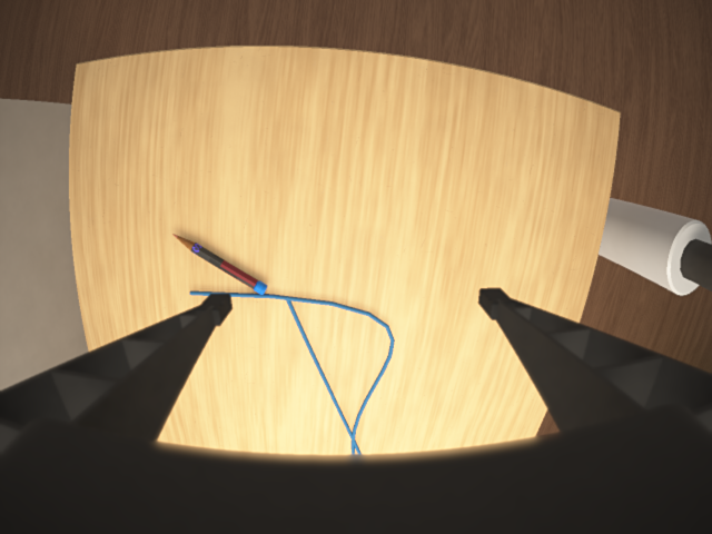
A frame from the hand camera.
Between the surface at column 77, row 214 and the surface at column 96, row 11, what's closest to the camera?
the surface at column 77, row 214
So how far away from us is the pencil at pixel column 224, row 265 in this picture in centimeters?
31.2 cm
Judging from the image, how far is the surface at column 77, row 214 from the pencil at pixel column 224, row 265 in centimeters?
18.3 cm
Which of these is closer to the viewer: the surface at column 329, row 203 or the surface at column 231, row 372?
the surface at column 329, row 203
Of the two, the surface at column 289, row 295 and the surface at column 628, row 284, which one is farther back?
the surface at column 628, row 284
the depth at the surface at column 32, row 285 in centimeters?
54.0 cm
